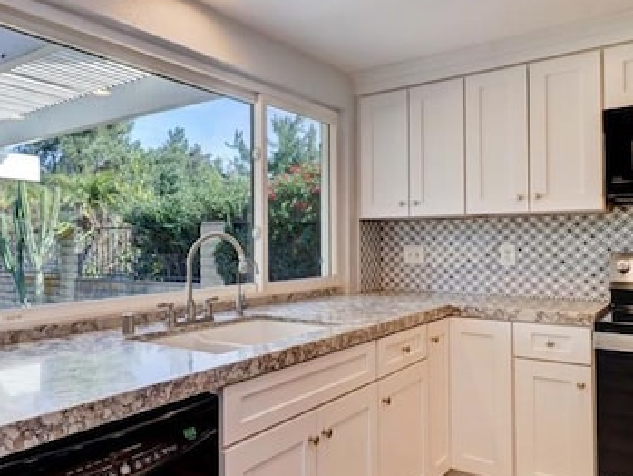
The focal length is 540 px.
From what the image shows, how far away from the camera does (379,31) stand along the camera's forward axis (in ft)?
8.90

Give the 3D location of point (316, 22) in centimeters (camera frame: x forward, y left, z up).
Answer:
(254, 2, 99)

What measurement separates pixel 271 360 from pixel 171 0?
4.75ft

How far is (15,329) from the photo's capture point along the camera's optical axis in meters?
1.54

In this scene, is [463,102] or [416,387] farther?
[463,102]

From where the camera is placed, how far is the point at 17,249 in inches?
64.4

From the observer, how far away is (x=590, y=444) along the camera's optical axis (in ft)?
8.30

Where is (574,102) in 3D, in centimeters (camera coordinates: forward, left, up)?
(287, -119, 64)

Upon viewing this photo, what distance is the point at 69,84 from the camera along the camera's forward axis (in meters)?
1.84

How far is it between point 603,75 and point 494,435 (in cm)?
174

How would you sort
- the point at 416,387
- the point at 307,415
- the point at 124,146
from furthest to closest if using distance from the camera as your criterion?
1. the point at 416,387
2. the point at 124,146
3. the point at 307,415

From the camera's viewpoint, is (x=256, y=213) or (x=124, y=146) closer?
(x=124, y=146)

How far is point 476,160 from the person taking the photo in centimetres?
308

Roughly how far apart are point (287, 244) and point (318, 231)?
347 millimetres

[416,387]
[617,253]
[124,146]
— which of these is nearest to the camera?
[124,146]

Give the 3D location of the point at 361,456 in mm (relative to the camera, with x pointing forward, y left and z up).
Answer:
(2003, -149, -792)

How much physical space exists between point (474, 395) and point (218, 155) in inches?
66.0

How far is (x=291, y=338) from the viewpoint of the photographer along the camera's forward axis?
176cm

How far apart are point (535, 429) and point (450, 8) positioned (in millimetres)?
1895

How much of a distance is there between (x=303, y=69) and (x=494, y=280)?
1.61m

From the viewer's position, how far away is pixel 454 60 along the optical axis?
3.10m

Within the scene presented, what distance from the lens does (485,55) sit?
9.93ft

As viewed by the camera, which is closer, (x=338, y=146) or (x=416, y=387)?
(x=416, y=387)
